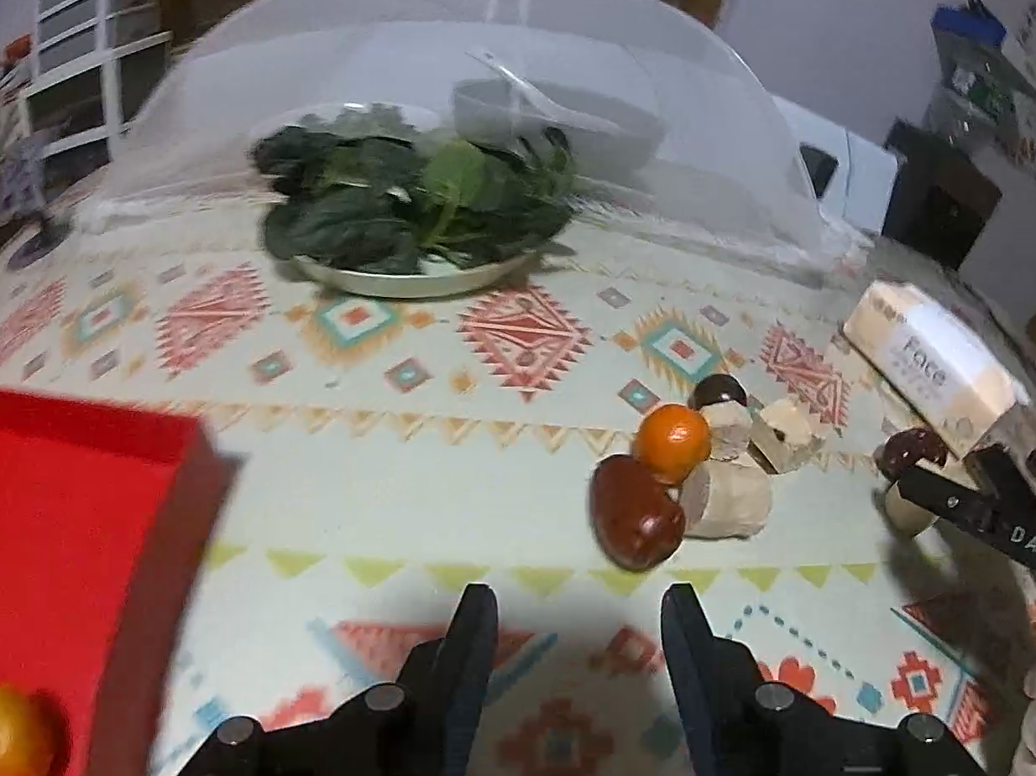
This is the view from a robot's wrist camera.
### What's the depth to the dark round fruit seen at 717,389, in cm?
24 centimetres

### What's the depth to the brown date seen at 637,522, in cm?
18 centimetres

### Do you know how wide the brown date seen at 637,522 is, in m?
0.03 metres

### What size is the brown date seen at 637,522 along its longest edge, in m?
0.04 metres

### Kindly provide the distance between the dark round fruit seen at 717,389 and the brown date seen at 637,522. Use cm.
10 centimetres

